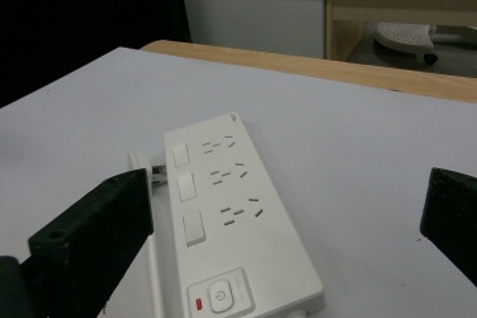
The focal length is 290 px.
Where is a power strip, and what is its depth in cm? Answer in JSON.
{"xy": [248, 276], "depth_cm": 18.2}
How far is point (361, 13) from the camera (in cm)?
126.8
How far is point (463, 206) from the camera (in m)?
0.077
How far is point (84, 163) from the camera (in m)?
0.333
